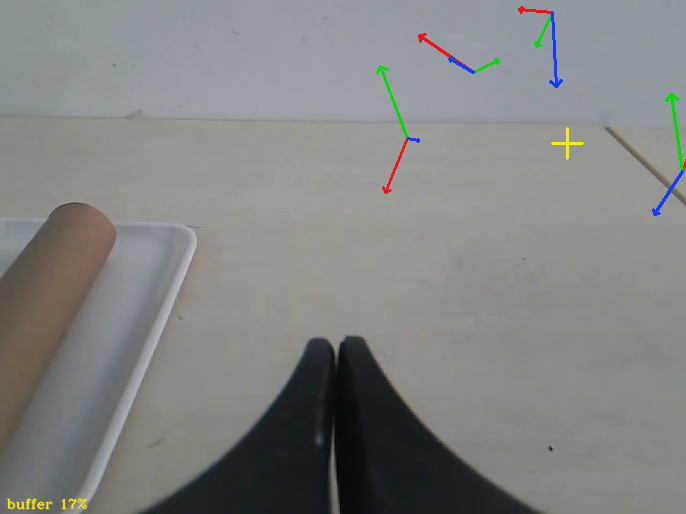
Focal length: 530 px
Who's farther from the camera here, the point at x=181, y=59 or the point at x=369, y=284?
I'd go with the point at x=181, y=59.
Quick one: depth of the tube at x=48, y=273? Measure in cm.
33.4 centimetres, roughly.
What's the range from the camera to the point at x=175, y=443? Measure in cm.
It's about 29.3 centimetres away.
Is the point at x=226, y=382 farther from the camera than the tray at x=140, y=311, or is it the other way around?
My answer is the tray at x=140, y=311.
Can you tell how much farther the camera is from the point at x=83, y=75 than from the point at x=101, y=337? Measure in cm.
Approximately 27.0 centimetres.
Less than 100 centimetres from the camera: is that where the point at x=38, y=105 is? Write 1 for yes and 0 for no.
1
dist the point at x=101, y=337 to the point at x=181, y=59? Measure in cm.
Somewhere around 37.5 centimetres.
